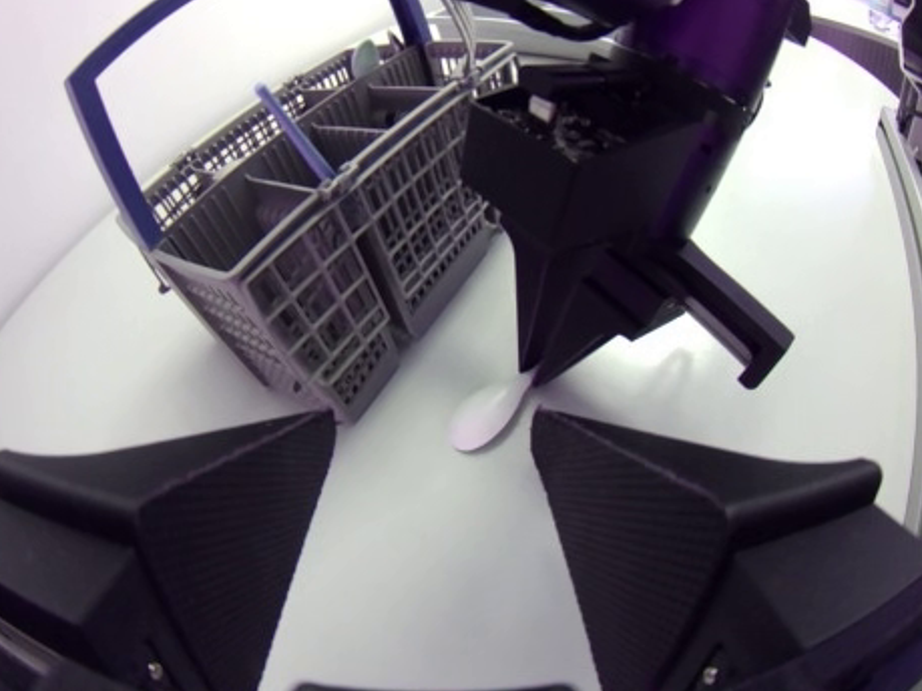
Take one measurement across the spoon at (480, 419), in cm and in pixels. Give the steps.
Actual size ~ 5.5 cm
Opposite edges: (453, 447), (530, 370)
Apparent size = sqrt((530 - 453)**2 + (447 - 370)**2) = 109 px
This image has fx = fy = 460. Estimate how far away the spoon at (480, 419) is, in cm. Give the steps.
Distance = focal length * actual size / apparent size = 460 * 5.5 / 109 = 23.2 cm
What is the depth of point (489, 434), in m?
0.213
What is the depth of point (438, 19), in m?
0.561
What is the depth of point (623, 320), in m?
0.150
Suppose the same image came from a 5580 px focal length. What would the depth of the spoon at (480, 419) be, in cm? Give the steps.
Distance = focal length * actual size / apparent size = 5580 * 5.5 / 109 = 281.6 cm
